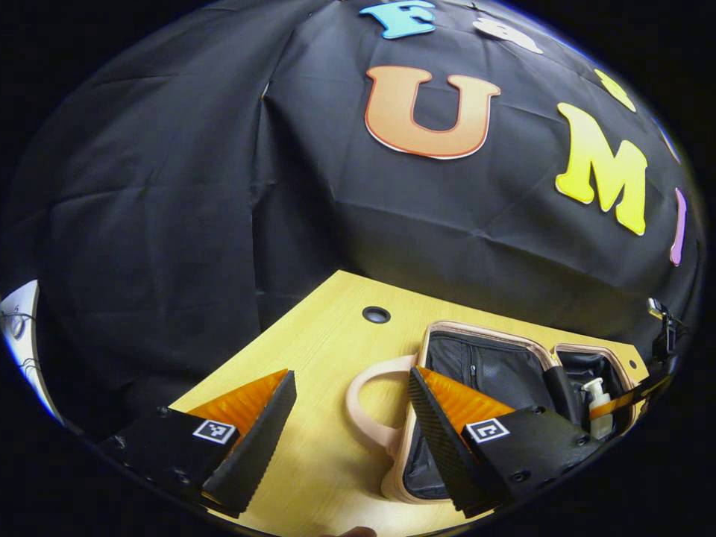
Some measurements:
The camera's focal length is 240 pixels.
At what distance from the camera does the spot at pixel (396, 318) appear? (in m)
0.40
Guess how far the spot at pixel (461, 250) is from the lens. (in m)
0.44
Work out how far the spot at pixel (460, 373) is from the camera's viewpoint. (in m)
0.24
What is the depth value of the spot at pixel (440, 404)? (in m)
0.09
the depth at the spot at pixel (354, 233)? (in m)
0.50
How far from the camera would you say the spot at pixel (336, 174) is? (in m)
0.47
How far away from the viewer does the spot at pixel (247, 162) sit? (in m)
0.43
